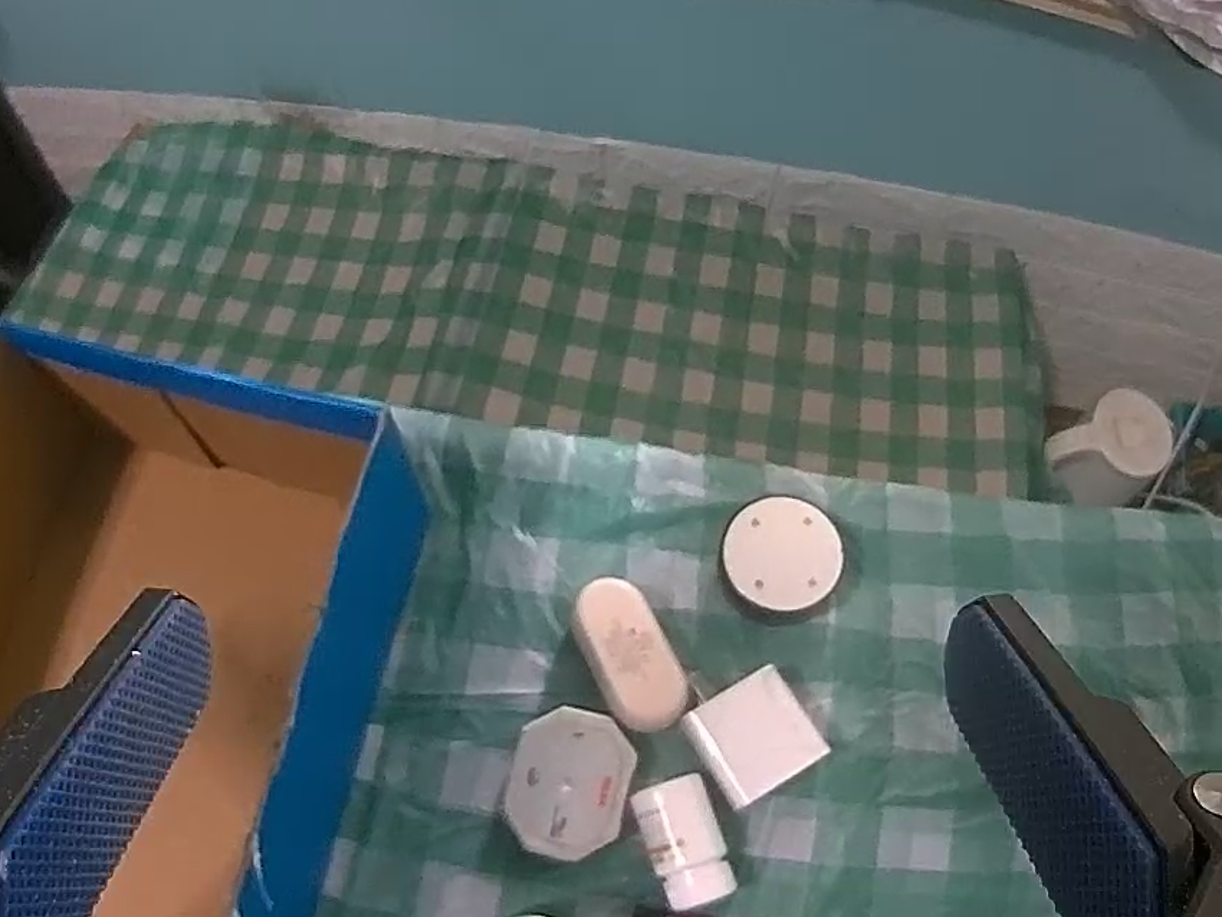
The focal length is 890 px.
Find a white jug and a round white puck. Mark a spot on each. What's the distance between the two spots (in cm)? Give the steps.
White jug: at (1116, 447), depth ≈ 92.5 cm
Round white puck: at (778, 558), depth ≈ 39.8 cm
Difference in the image plane ≈ 55.8 cm
Depth difference = 92.5 - 39.8 = 52.7 cm
Distance = √(difference in the image plane² + depth difference²) = √(55.8² + 52.7²) = 76.8 cm
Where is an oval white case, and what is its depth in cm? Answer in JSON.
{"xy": [630, 656], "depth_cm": 37.6}
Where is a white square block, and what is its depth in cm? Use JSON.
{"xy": [756, 735], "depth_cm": 35.5}
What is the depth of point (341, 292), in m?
0.95
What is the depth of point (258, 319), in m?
0.94
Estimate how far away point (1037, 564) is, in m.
0.41
